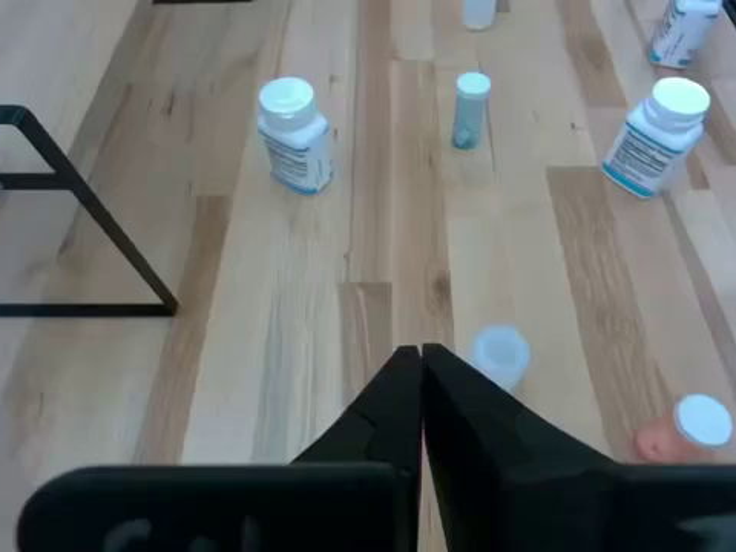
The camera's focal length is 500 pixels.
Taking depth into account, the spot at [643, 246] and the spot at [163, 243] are 37.3 centimetres apart.
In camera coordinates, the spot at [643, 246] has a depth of 37.8 centimetres.
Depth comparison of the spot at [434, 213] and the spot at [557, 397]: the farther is the spot at [434, 213].
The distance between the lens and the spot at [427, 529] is 28.1 centimetres.
